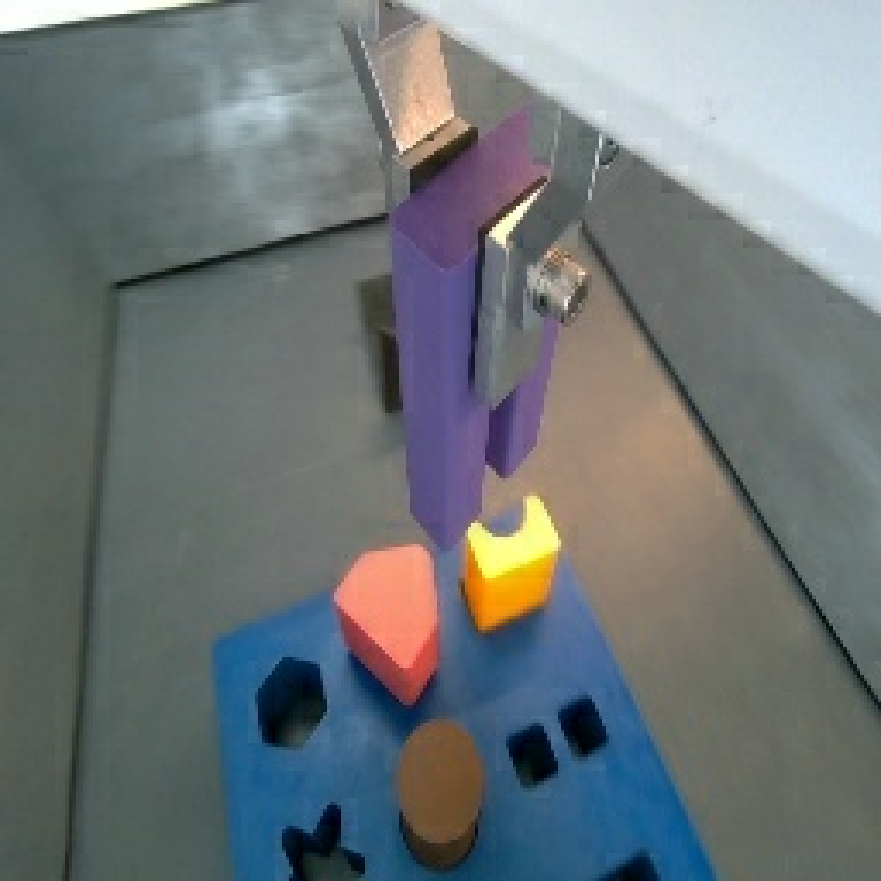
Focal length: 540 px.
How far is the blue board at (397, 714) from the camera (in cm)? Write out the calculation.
Actual span ≈ 24.2 cm
Edges: (221, 714), (638, 714)
Apparent span = 638 - 221 = 417 px
Distance = focal length · actual span / apparent span = 540 · 24.2 / 417 = 31.3 cm
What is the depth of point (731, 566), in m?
0.411
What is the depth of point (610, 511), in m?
0.438
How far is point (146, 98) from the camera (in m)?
0.576
